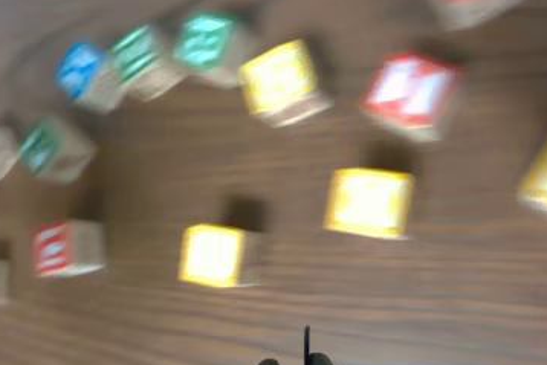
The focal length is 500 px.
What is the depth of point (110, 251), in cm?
33.1
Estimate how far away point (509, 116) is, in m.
0.239
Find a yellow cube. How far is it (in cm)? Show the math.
Pixel: (368, 203)
Edges: (364, 234), (374, 170)
Size in the image = √((374 − 364)² + (234 − 170)²) = 65 px
True size ≈ 3.0 cm
Depth = focal length × true size / size in the image = 500 × 3.0 / 65 = 23.1 cm
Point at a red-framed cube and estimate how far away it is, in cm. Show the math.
Pixel: (69, 242)
Edges: (34, 248), (104, 248)
Size in the image = 104 − 34 = 70 px
True size ≈ 4.3 cm
Depth = focal length × true size / size in the image = 500 × 4.3 / 70 = 30.7 cm
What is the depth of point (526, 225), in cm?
23.2
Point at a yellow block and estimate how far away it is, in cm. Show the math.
Pixel: (213, 242)
Edges: (208, 284), (215, 226)
Size in the image = √((215 − 208)² + (284 − 226)²) = 58 px
True size ≈ 3.1 cm
Depth = focal length × true size / size in the image = 500 × 3.1 / 58 = 26.7 cm
